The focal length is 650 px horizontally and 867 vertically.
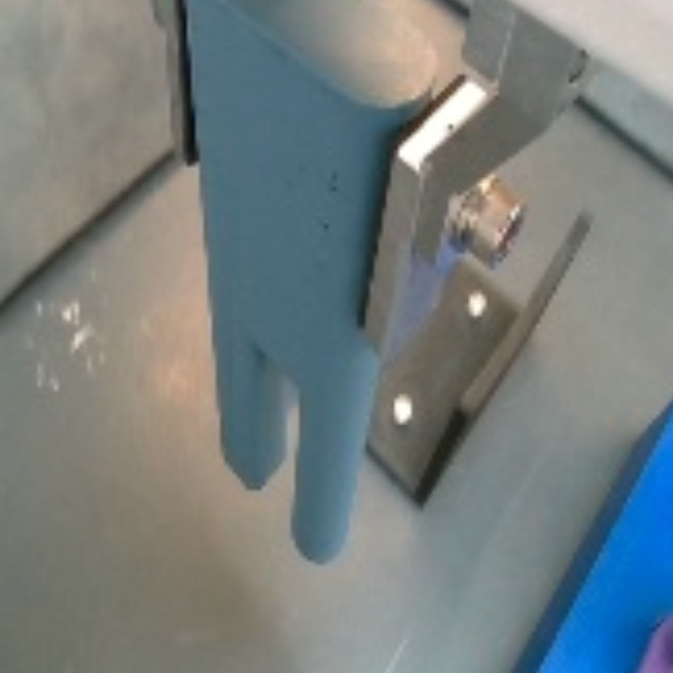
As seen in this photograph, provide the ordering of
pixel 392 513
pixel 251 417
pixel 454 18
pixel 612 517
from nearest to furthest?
pixel 251 417
pixel 612 517
pixel 392 513
pixel 454 18

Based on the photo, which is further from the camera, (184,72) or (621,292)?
(621,292)

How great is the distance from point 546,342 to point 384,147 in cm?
30.6

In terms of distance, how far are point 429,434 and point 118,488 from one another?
164 mm

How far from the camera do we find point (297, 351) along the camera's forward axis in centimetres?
17.9

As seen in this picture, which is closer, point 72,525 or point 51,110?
point 72,525

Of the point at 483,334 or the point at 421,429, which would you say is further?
the point at 483,334

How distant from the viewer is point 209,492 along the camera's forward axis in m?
0.326

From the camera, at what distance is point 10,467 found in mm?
311

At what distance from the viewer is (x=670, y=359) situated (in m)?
0.418

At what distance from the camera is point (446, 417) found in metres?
0.363

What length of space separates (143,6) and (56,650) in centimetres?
28.7

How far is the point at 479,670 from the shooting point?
31.4 cm

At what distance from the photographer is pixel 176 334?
36.3 centimetres

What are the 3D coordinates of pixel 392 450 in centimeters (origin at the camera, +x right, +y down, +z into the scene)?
(2.8, 4.5, 34.8)

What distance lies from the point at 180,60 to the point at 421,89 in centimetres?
5.5

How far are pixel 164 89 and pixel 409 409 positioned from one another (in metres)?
0.215

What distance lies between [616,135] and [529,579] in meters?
0.283

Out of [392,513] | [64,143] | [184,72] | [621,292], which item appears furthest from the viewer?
[621,292]

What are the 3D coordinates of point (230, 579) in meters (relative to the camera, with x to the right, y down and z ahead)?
(-0.051, 0.088, 0.309)

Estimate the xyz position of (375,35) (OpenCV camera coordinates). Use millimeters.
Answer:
(7, -43, 126)

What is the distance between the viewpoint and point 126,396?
13.40 inches

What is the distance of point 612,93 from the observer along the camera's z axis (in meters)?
0.502
